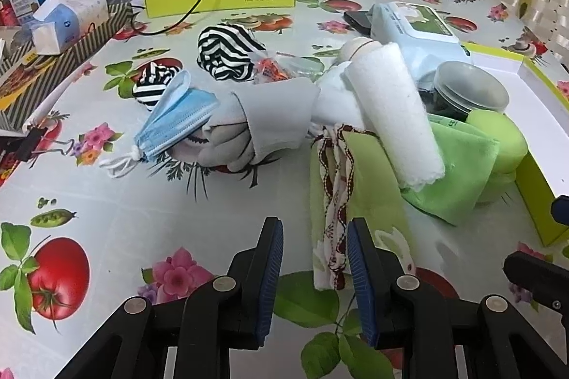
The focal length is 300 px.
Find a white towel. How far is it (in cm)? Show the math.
Position in the image: (380, 79)
Opposite edges: (375, 130), (424, 106)
Size in pixels = sqrt((424 - 375)**2 + (130 - 106)**2) = 55 px
Physical size ~ 3.7 cm
Distance = focal length * physical size / size in pixels = 300 * 3.7 / 55 = 20.2 cm
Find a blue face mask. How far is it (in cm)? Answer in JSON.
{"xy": [183, 109], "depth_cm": 22.8}
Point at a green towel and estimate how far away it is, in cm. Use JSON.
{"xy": [468, 153], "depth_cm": 17.0}
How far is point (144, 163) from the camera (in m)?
0.22
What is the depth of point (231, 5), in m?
0.45
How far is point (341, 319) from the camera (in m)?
0.15
